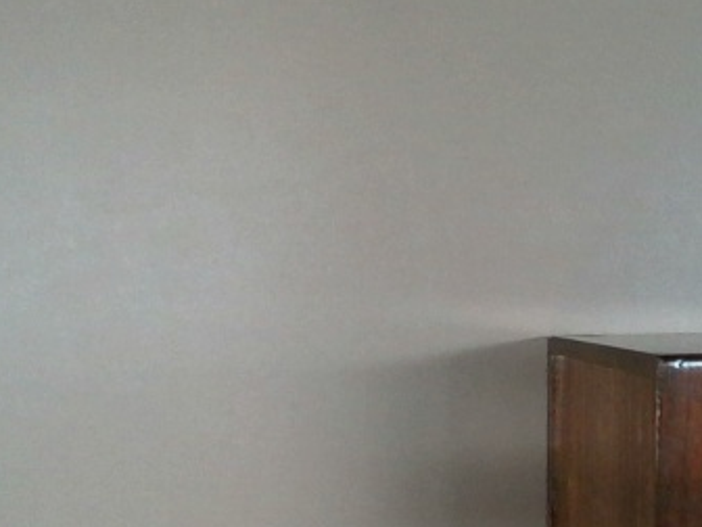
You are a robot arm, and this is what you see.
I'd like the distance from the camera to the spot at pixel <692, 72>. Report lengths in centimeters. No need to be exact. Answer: That's 58 cm.
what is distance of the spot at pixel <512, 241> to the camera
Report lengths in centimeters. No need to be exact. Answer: Roughly 57 cm.
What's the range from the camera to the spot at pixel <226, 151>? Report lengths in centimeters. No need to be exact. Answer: It's roughly 58 cm from the lens.
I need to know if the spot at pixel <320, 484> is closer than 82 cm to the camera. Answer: Yes
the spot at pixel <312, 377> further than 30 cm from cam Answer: Yes
